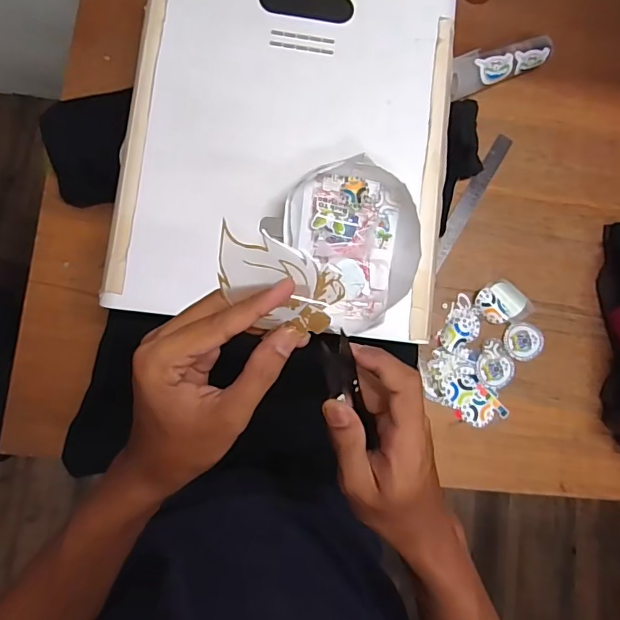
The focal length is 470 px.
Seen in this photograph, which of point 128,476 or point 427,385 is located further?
point 427,385

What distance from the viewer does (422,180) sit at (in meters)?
0.597

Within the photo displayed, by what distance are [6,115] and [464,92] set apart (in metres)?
1.492

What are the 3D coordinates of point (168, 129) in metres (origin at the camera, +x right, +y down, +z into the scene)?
(-0.176, -0.224, 0.569)

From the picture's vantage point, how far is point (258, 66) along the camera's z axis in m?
0.588

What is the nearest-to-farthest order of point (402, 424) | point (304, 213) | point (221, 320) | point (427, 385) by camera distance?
point (221, 320)
point (402, 424)
point (304, 213)
point (427, 385)

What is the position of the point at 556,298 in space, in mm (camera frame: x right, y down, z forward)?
(398, -20, 777)

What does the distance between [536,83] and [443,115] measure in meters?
0.328

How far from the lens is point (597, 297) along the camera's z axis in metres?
0.793

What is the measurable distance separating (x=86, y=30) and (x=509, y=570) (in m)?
1.777

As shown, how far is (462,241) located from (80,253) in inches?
23.76

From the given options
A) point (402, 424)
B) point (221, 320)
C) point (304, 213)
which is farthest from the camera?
point (304, 213)

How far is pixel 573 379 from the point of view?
2.552ft

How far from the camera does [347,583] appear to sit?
39.5 centimetres

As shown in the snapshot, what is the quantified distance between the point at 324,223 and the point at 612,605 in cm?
171.7

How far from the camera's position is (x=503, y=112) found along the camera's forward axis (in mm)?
815

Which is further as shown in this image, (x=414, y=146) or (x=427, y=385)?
(x=427, y=385)

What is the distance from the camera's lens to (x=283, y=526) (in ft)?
1.459

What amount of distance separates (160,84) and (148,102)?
2.7 centimetres

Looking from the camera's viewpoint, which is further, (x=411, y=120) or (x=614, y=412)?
(x=614, y=412)

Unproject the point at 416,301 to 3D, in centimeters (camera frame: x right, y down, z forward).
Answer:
(13.3, -1.1, 59.4)

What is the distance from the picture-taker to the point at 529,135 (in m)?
0.799

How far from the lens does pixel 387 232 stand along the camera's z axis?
22.78 inches
